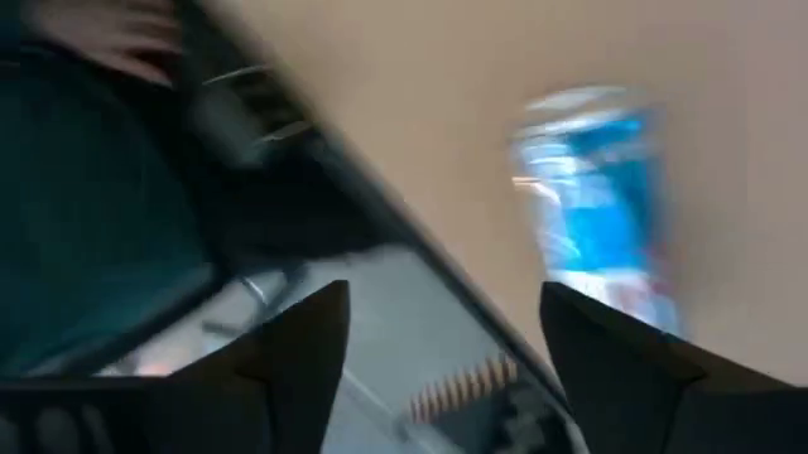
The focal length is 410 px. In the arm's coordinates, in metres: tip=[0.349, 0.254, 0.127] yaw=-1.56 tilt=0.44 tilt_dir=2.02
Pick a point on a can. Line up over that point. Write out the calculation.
Can: at (594, 201)
Spot straight below the gripper: (522, 158)
Offset right in the image ≈ 0.035 m
Offset up in the image ≈ -0.012 m
Image right, in the arm's axes = (cos(yaw), sin(yaw)) = (cos(-1.56), sin(-1.56)) = (0.011, -1.000)
Image up, in the arm's axes = (-sin(yaw), cos(yaw)) = (1.000, 0.011)
Move = offset right × image right + offset up × image up = 0.035 × (0.011, -1.000) + (-0.012) × (1.000, 0.011) = (-0.012, -0.035) m
Target = tip + move = (0.349, 0.254) + (-0.012, -0.035) = (0.337, 0.219) m
Length of the move = √((-0.012)² + (-0.035)²) = 0.037 m
Lined up before moving (within 0.02 m)? 0.037 ≥ 0.02, so no
